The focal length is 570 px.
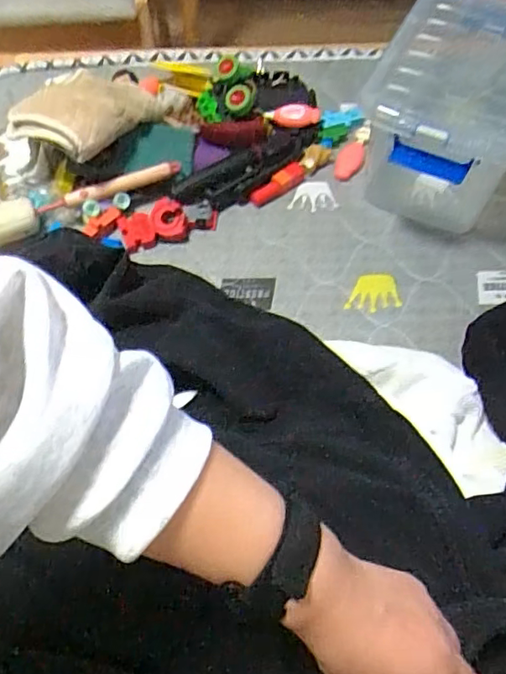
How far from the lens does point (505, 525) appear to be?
0.458 meters

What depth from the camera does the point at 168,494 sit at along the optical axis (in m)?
0.256

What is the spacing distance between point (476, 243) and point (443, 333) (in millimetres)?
146

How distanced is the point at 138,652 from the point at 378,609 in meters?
0.319

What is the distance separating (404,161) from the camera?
2.063ft

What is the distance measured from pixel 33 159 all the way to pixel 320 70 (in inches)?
17.37

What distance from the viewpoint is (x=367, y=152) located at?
79.2 cm

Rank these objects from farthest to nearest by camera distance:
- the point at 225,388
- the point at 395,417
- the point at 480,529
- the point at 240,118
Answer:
the point at 240,118
the point at 225,388
the point at 395,417
the point at 480,529

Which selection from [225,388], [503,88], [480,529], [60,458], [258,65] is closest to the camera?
[60,458]

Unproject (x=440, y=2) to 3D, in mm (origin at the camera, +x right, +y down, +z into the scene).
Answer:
(220, -393, 689)

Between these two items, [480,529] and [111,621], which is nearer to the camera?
[480,529]

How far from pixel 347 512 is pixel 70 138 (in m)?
0.511

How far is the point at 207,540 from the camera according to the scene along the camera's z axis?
0.891ft

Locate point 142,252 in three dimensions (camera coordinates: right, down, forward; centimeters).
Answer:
(-14.1, -10.8, 73.2)

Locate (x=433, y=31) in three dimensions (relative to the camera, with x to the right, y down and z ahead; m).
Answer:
(0.214, -0.363, 0.694)

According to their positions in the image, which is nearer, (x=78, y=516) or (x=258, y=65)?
(x=78, y=516)

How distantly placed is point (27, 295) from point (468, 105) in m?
0.577

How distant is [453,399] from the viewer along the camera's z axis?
22.23 inches

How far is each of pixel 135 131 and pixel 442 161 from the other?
38.6 cm

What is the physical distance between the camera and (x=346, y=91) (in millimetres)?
841

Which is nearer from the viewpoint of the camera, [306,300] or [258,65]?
[306,300]

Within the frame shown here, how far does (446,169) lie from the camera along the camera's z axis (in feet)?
2.047

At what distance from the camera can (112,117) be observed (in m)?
0.689
